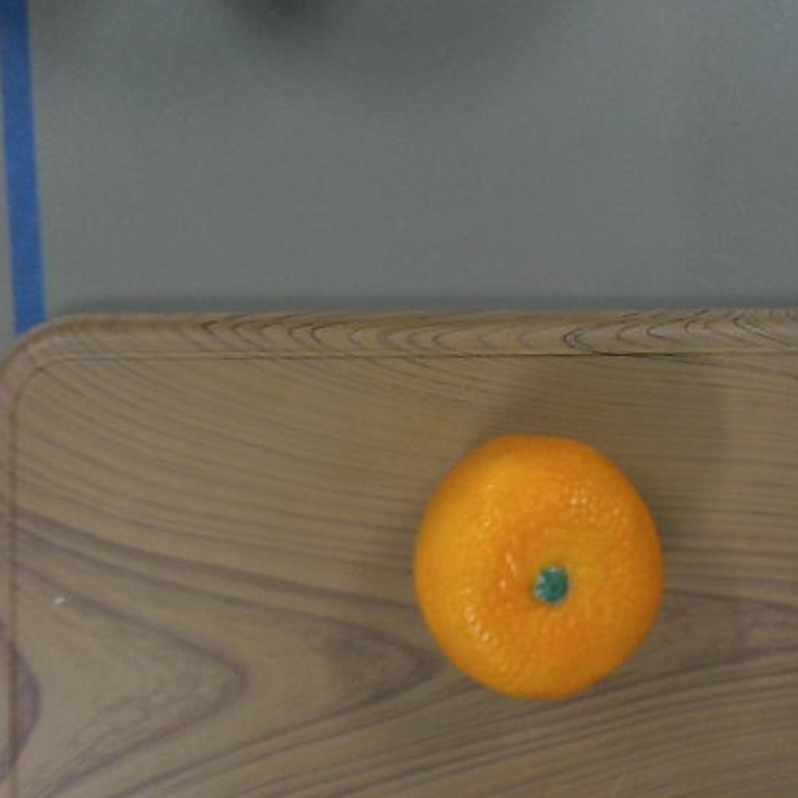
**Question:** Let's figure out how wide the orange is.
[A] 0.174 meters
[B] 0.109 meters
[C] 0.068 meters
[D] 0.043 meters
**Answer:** C

